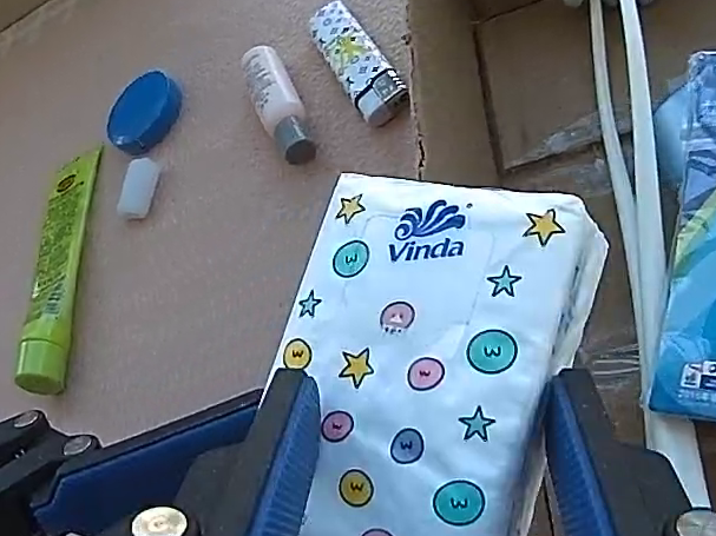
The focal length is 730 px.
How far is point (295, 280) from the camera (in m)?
0.300
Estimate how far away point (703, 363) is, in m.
0.178
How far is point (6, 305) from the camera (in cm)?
39.3
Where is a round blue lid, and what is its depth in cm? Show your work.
Position in the image: (145, 110)
Edge pixels: (120, 149), (169, 76)
Size in pixels = √((169 - 120)² + (149 - 76)²) = 88 px
Actual size ≈ 4.9 cm
Depth = focal length · actual size / size in pixels = 730 · 4.9 / 88 = 40.6 cm
